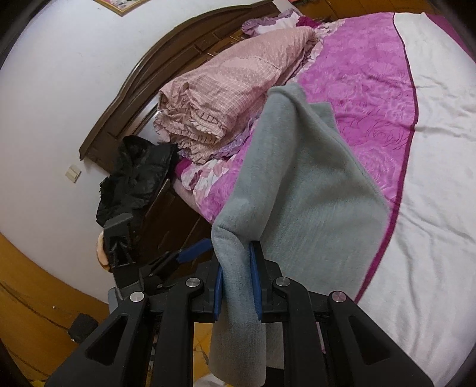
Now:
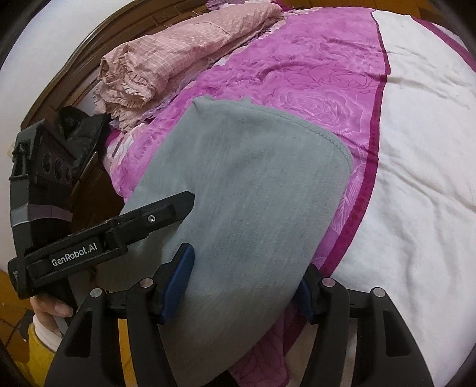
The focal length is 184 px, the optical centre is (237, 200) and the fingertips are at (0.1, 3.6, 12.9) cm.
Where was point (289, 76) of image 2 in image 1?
[344, 129]
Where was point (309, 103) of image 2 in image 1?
[360, 161]
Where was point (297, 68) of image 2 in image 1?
[348, 120]
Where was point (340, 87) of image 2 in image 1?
[381, 143]
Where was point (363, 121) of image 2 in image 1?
[395, 178]
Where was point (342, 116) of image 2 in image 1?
[381, 173]
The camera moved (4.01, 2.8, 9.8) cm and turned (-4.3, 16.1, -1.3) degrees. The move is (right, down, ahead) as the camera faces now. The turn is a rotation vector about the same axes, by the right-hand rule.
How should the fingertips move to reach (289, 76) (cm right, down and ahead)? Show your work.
Match in image 1: (344, 129)
Lens distortion: too large to triangulate
Estimated depth ≈ 20.8 cm
Right of the camera ≈ 7.2 cm
Down from the camera ≈ -17.5 cm
From the fingertips = (right, down, depth) - fingertips = (7.2, -17.5, 20.8) - (0.1, 3.6, 12.9) = (7.1, -21.1, 7.9) cm
Would the fingertips close on that exact spot? no
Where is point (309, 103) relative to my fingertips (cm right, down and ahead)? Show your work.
Match in image 1: (360, 161)
Lens distortion: too large to triangulate
Estimated depth ≈ 15.5 cm
Right of the camera ≈ 7.2 cm
Down from the camera ≈ -9.7 cm
From the fingertips = (right, down, depth) - fingertips = (7.2, -9.7, 15.5) - (0.1, 3.6, 12.9) = (7.1, -13.3, 2.6) cm
Would the fingertips close on that exact spot? no
